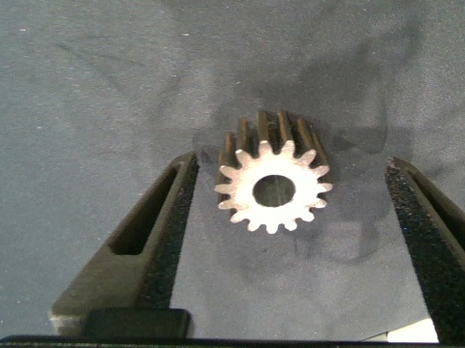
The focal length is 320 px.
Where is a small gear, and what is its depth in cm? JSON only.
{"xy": [272, 179], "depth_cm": 12.0}
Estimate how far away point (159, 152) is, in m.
0.130
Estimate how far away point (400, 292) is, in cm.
19.6
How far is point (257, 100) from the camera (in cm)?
12.0
